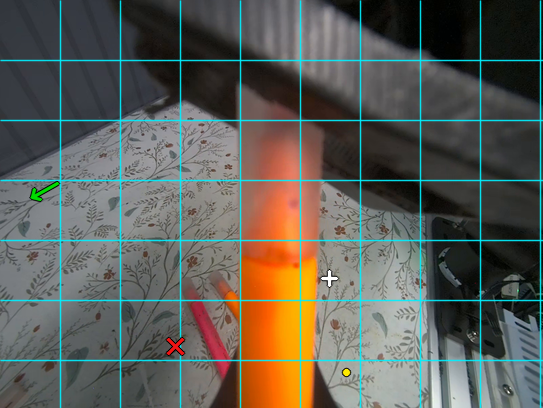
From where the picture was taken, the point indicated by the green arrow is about 38 centimetres away.
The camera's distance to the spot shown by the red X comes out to 26 centimetres.
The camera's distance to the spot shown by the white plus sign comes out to 32 centimetres.
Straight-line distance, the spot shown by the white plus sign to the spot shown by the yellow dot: 10 centimetres.
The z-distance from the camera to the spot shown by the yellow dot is 25 centimetres.
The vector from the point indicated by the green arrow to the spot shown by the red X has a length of 36 centimetres.
